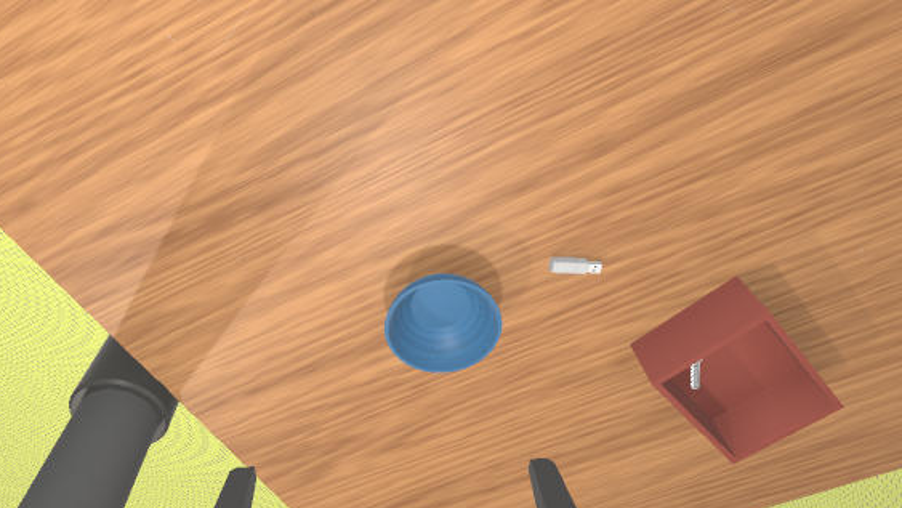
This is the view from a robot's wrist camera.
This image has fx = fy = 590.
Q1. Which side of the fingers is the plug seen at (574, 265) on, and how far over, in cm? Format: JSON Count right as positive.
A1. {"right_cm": 15.0}

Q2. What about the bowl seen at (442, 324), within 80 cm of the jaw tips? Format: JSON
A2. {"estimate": true}

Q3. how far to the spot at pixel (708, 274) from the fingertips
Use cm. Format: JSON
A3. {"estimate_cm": 44.9}

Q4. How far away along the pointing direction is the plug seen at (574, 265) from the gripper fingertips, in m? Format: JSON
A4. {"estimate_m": 0.311}

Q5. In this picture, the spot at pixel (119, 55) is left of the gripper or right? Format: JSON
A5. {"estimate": "left"}

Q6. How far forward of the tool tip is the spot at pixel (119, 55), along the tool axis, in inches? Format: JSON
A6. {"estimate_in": 12.8}

